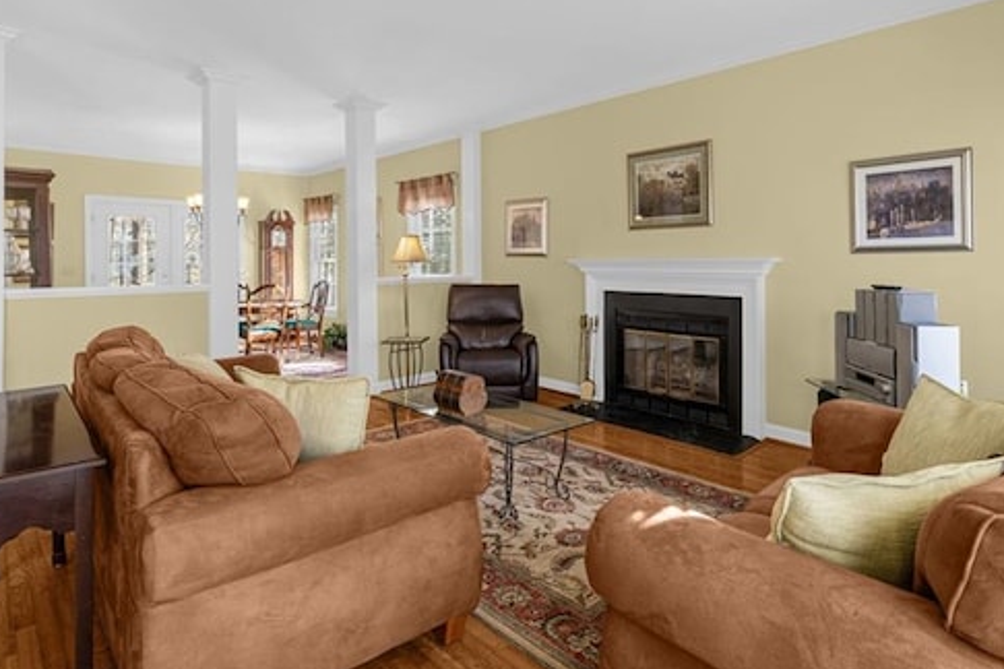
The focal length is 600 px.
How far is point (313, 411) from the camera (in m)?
1.735
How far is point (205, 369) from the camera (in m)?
2.205
